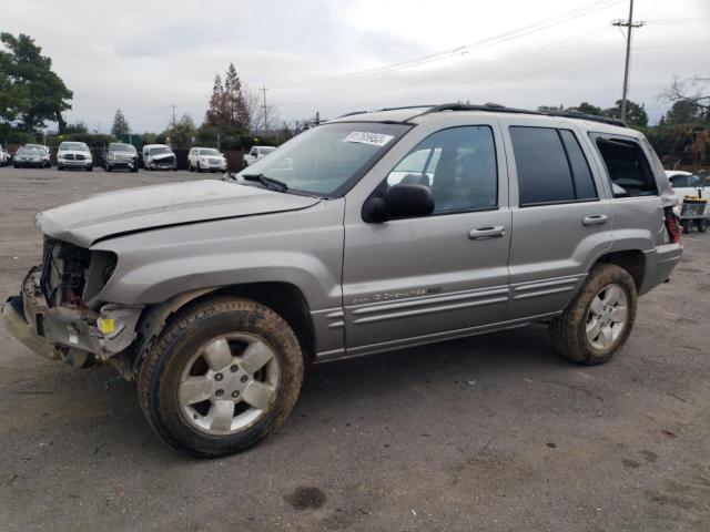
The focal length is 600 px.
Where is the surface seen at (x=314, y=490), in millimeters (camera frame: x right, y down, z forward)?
(-198, 1100, 2955)

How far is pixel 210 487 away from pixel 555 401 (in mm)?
2372

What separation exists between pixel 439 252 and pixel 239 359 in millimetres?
1372

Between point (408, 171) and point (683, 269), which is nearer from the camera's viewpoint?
point (408, 171)

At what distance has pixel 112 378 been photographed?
4.14 meters

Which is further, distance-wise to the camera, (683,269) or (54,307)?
(683,269)

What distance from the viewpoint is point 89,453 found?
10.5ft

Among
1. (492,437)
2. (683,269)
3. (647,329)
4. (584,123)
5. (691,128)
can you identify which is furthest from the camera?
(691,128)

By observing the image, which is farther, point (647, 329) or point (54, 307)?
point (647, 329)

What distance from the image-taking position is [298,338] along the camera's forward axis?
3.59 metres

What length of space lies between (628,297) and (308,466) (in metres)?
3.05

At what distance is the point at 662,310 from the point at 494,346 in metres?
2.67

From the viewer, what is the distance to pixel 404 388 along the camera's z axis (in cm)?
423

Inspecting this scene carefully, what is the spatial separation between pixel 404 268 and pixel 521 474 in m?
1.30

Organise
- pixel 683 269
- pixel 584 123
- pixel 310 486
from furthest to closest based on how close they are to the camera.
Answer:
pixel 683 269
pixel 584 123
pixel 310 486

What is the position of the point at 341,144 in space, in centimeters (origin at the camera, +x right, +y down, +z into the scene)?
(-9, -80, 400)

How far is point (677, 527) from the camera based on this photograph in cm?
277

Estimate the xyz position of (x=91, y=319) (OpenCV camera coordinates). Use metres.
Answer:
(-1.29, 0.26, 2.96)

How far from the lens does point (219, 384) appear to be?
3.12 metres

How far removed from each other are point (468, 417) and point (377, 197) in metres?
1.51

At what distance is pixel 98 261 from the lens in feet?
9.69

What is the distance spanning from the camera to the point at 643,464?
3.31m

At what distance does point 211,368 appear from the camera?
309 cm
